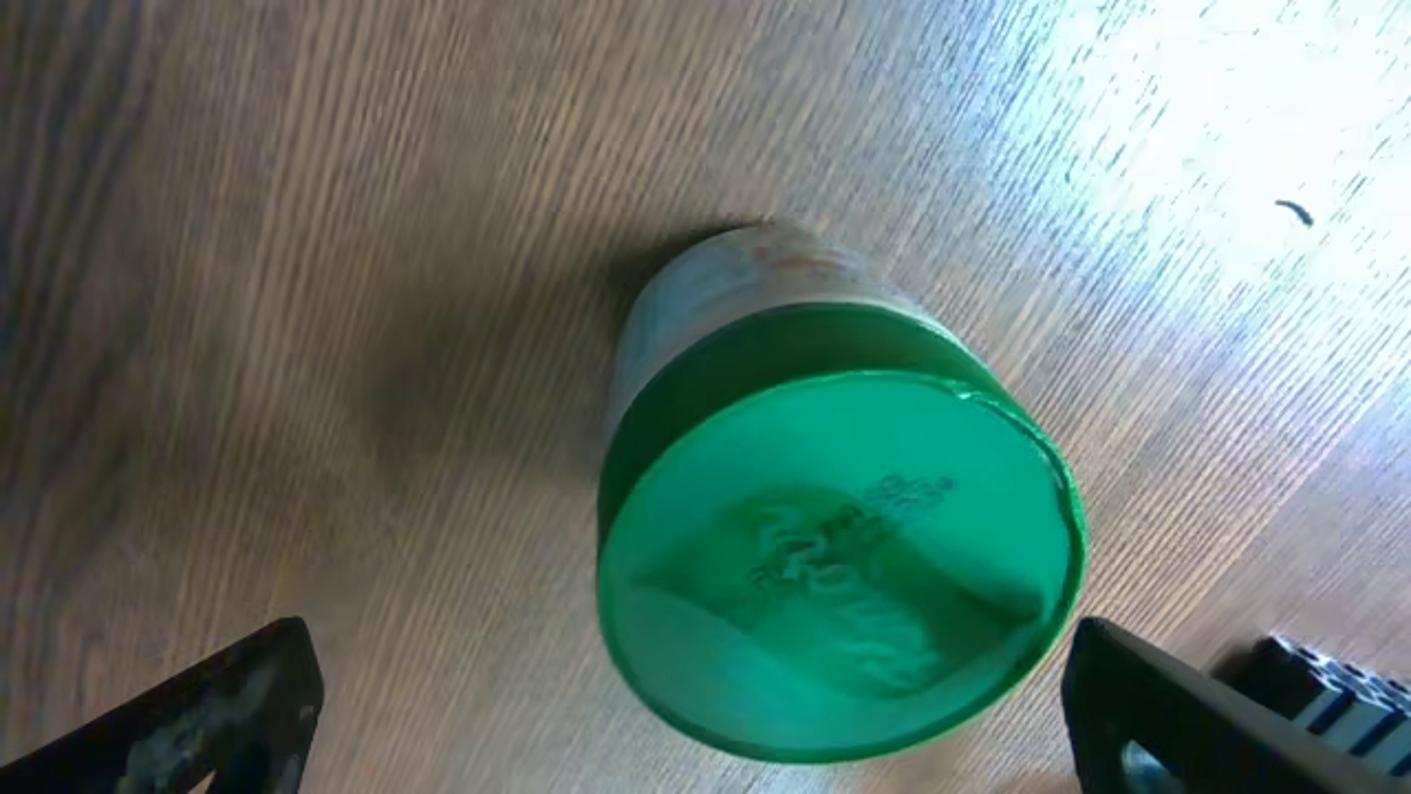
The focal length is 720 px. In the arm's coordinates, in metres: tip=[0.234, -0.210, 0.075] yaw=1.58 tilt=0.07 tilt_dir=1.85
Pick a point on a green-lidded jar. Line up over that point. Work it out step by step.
Green-lidded jar: pixel (841, 510)
Going straight down, the gripper lands at: (696, 642)
Gap right in the picture ~ 0.018 m
Gap up in the picture ~ 0.020 m
Picture right, in the arm's axes = (cos(yaw), sin(yaw)) = (cos(1.58), sin(1.58)) = (-0.009, 1.000)
Picture up, in the arm's axes = (-sin(yaw), cos(yaw)) = (-1.000, -0.009)
Move = gap right * picture right + gap up * picture up = 0.018 * (-0.009, 1.000) + 0.020 * (-1.000, -0.009) = (-0.020, 0.018) m
Target = tip + move = (0.234, -0.210) + (-0.020, 0.018) = (0.214, -0.192) m
Length of the move = sqrt((-0.020)**2 + 0.018**2) = 0.027 m
Already lined up (within 0.02 m)? 0.027 >= 0.02, so no
